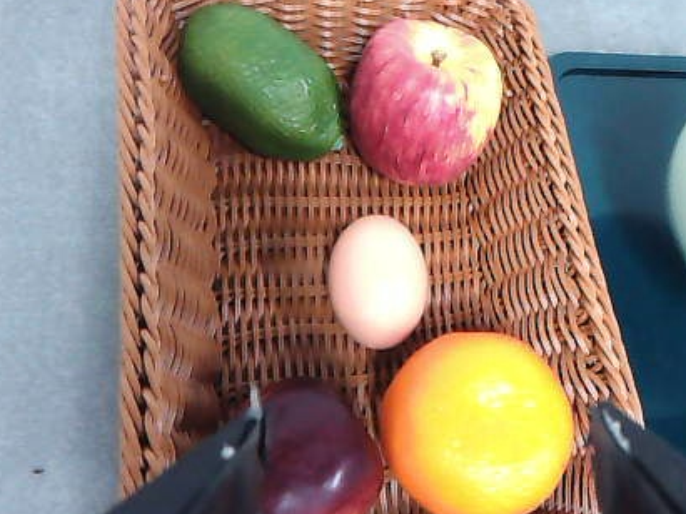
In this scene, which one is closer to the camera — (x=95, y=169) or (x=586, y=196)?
(x=95, y=169)

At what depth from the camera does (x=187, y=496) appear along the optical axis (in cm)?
9.9

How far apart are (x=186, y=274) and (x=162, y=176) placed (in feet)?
0.135

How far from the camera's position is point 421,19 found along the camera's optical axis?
0.392 meters

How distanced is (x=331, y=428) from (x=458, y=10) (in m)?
0.231

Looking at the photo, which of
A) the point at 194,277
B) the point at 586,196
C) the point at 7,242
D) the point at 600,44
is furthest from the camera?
the point at 600,44

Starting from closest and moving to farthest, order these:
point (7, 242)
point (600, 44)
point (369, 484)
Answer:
point (369, 484) → point (7, 242) → point (600, 44)

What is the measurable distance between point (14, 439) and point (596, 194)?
30.7cm

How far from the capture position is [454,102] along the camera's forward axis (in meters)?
0.328

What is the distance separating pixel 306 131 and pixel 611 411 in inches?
9.86

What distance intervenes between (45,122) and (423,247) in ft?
0.622

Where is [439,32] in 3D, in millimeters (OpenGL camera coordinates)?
(45, 105, -350)

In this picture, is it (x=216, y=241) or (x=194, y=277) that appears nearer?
(x=194, y=277)

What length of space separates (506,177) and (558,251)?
0.052 metres

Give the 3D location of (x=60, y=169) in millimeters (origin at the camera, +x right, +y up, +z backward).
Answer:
(-130, 41, -374)

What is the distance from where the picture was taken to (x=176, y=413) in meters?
0.292

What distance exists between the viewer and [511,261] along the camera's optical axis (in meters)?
0.360

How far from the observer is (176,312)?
0.307 meters

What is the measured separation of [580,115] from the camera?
17.11 inches

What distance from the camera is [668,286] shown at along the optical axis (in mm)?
399

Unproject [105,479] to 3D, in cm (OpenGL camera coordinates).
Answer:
(-9.5, -9.0, -32.4)

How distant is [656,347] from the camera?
383 mm
